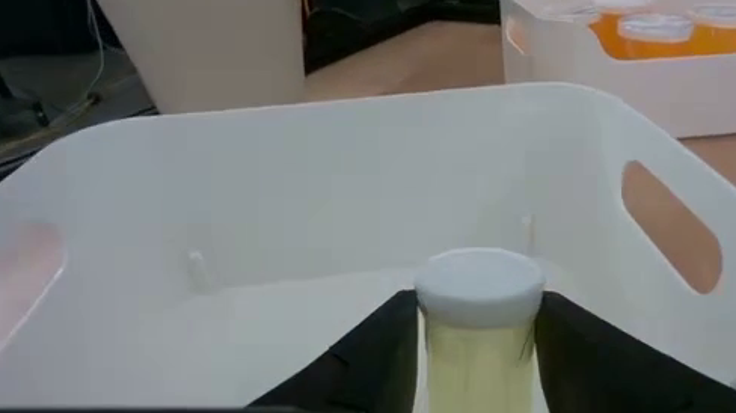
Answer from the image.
Suppose the white plastic bin near (702, 94) gets flicked horizontally so it leaves the picture as soon as possible. Does it go right or left?
right

Turning the camera which way, right or left, would succeed in moving the white cap near (480, 284) toward the centre of the frame?
right

If a hook dragged the white plastic bin near (702, 94) horizontally until it reached the nearer side edge of the picture, would it move left or right?
right

Where should a text box go to avoid covering the white cap near (480, 284), right or left?
left

